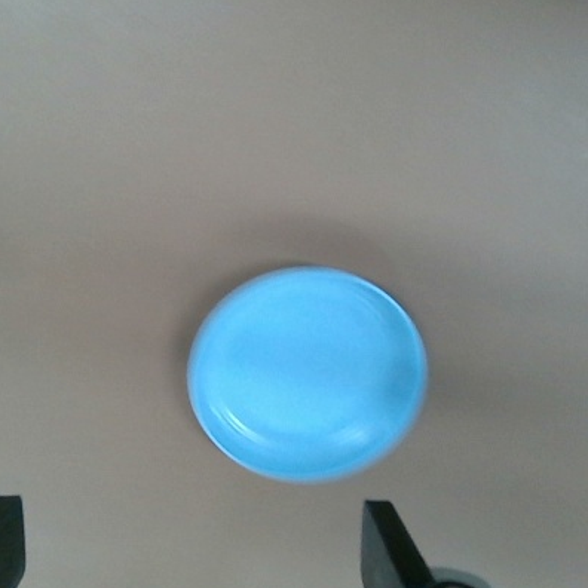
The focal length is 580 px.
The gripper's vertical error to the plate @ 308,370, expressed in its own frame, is 4.1 centimeters down.
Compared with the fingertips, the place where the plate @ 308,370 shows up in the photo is higher.
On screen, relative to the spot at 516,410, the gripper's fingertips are lower.
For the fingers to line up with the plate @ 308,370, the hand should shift 7.7 centimeters right.
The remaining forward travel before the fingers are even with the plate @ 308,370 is 34.3 centimeters.
